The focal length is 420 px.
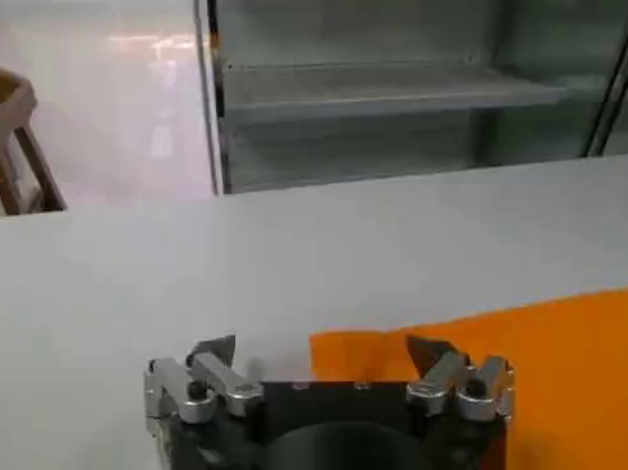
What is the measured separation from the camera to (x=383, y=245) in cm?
34.3

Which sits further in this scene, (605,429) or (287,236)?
(287,236)

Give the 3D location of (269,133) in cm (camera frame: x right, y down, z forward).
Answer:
(-14.0, -31.5, 131.1)

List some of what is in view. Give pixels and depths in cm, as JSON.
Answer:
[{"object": "orange cloth", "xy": [554, 358], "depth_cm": 24.3}]

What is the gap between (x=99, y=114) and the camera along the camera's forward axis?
1.396 metres

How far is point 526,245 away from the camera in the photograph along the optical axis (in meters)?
0.349

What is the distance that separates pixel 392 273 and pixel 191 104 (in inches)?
51.88

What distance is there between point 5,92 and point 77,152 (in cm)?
35.9

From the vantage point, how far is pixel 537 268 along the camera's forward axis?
12.63 inches

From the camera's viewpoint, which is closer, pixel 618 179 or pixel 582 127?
pixel 618 179

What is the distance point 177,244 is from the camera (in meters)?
0.338

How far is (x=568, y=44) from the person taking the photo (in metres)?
1.138

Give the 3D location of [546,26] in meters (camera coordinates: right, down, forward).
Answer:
(0.645, -0.580, 1.195)

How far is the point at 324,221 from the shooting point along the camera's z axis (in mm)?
373

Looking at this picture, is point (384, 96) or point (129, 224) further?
point (384, 96)

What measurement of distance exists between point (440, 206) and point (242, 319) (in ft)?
0.756

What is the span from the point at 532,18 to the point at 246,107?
906 millimetres

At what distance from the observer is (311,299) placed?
0.930 ft
